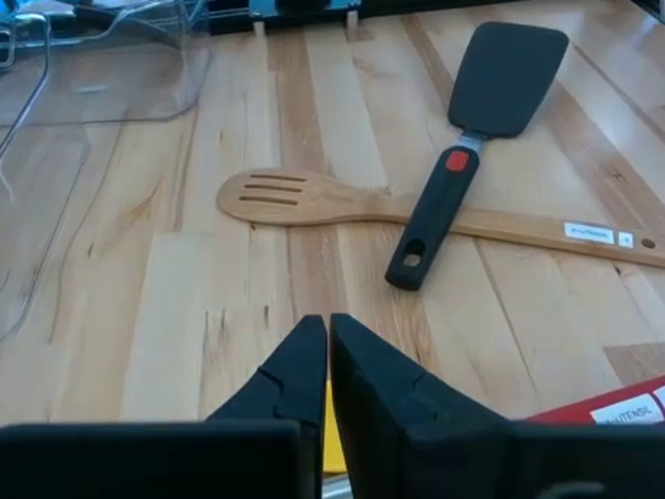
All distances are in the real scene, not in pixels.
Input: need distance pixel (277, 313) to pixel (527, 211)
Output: 18.7 cm
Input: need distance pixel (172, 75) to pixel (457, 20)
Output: 31.9 cm
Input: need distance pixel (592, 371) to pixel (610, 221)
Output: 11.9 cm
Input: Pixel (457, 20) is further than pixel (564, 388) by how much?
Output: 28.5 cm
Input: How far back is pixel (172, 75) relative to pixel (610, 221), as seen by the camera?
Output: 14.7 cm
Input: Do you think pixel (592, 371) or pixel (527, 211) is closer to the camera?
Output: Pixel (592, 371)
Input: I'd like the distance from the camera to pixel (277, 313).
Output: 28.2 cm
